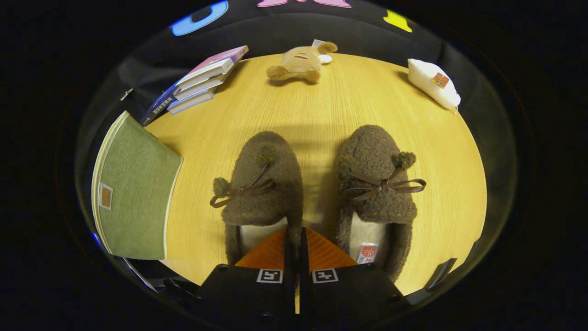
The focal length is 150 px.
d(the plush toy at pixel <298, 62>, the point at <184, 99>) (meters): 0.323
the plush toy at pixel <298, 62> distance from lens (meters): 0.254
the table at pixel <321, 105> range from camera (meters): 0.256
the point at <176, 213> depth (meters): 0.203
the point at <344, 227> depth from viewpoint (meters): 0.128
